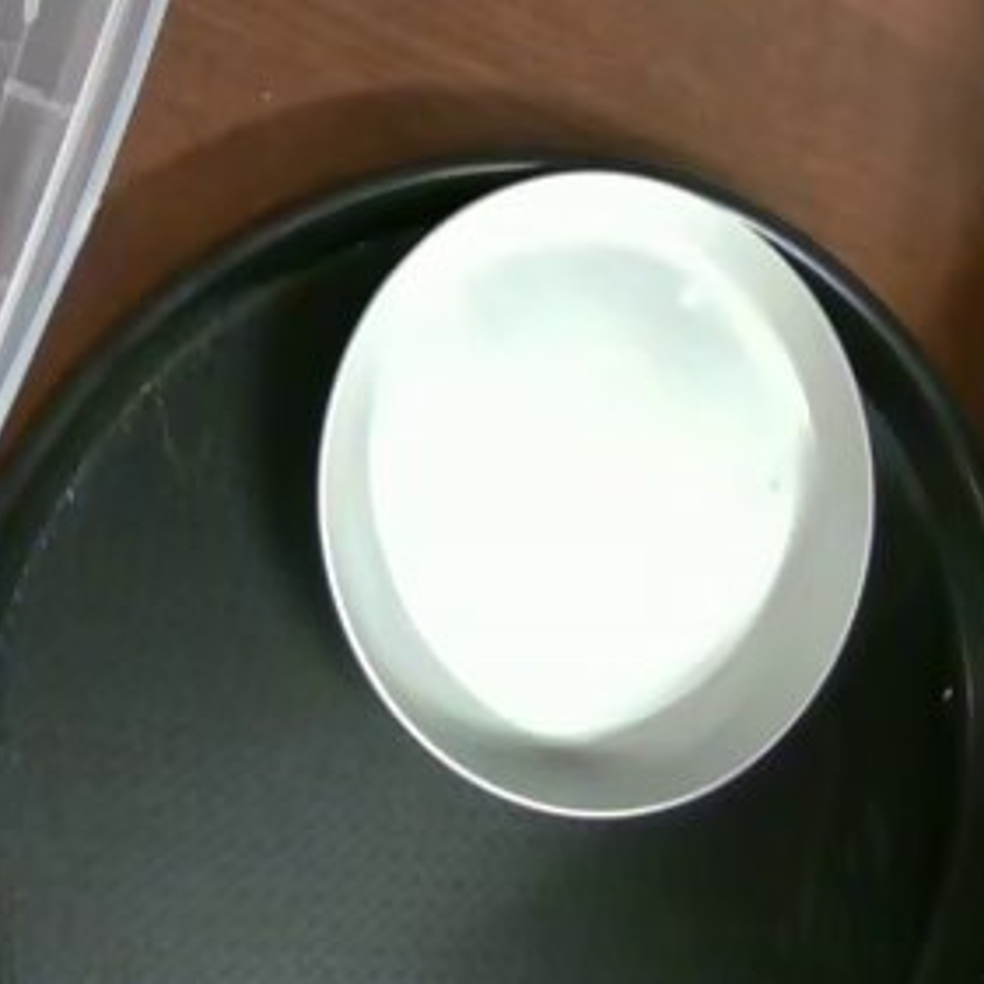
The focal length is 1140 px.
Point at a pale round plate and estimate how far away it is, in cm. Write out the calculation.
Position in the image: (597, 467)
Edge pixels: (597, 173), (597, 814)
Size in pixels = 814 - 173 = 641 px
Actual size ≈ 18.9 cm
Depth = focal length * actual size / size in pixels = 1140 * 18.9 / 641 = 33.6 cm
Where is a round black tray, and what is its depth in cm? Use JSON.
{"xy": [278, 908], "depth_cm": 30.0}
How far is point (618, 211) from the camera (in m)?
0.35
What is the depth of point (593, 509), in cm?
35.1
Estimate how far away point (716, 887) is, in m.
0.36
